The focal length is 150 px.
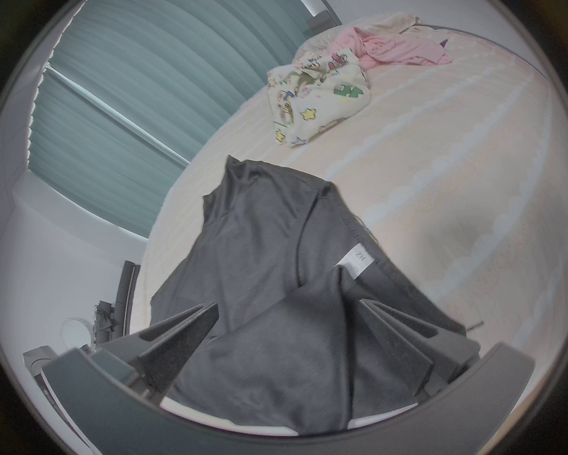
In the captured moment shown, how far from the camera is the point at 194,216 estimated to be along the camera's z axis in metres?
0.395

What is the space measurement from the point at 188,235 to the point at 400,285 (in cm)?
43.8

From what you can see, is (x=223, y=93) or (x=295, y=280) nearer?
(x=295, y=280)

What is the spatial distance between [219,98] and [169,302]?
4.976 feet

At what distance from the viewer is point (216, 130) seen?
123.9cm

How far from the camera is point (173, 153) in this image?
1264mm

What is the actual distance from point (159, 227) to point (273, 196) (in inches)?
37.63

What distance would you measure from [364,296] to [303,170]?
16.8 centimetres

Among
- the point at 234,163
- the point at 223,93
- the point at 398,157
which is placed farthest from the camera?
the point at 223,93

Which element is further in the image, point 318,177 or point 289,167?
point 289,167

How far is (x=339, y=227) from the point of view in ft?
0.449

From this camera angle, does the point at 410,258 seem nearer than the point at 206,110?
Yes

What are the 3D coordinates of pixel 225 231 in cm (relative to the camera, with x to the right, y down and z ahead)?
(-9.5, 0.7, 24.0)

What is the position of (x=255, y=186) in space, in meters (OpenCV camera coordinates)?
(-0.045, -0.066, 0.242)

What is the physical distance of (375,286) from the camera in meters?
0.100

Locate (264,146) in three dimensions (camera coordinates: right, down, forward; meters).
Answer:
(-0.040, -0.172, 0.305)

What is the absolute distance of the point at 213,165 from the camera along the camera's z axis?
506mm

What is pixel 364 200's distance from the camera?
0.134 m

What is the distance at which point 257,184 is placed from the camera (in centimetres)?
24.2

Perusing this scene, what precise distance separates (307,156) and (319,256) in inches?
5.77

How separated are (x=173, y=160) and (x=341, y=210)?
5.979 ft

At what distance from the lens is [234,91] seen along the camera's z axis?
1.016 meters

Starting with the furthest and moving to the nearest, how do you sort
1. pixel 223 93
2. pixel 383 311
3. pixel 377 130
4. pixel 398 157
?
pixel 223 93 → pixel 377 130 → pixel 398 157 → pixel 383 311
